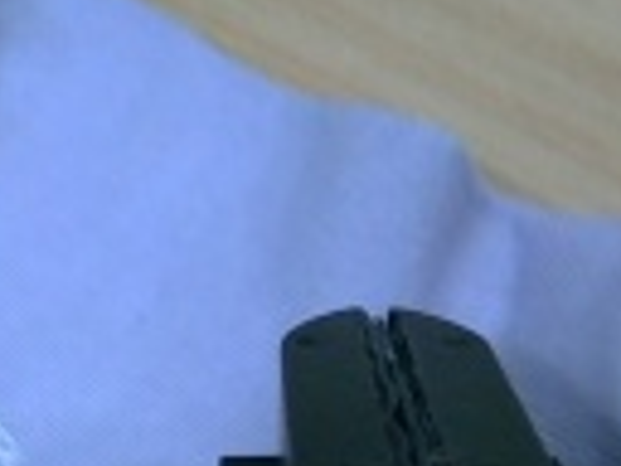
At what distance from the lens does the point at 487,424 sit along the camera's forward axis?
0.08m

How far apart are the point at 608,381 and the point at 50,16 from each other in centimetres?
10.4

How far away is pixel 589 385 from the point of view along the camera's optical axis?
9.9cm

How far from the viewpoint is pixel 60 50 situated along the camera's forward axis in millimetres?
158

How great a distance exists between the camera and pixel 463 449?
0.255ft

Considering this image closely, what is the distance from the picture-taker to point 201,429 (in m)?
0.11

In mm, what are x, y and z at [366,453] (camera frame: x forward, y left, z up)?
(79, -4, -17)

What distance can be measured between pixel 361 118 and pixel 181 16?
0.05 metres

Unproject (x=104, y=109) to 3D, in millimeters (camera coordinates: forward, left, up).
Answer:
(149, 29, 17)

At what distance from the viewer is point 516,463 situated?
7.6cm

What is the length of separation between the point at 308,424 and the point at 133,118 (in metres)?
0.07

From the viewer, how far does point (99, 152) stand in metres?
0.14

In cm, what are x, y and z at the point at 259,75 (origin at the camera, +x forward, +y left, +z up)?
(15.8, 0.8, 2.3)

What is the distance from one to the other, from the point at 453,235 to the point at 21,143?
61 millimetres

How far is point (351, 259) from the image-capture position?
4.50 inches

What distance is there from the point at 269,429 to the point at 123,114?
0.200 feet

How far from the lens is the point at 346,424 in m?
0.08

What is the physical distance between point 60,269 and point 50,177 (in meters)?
0.02
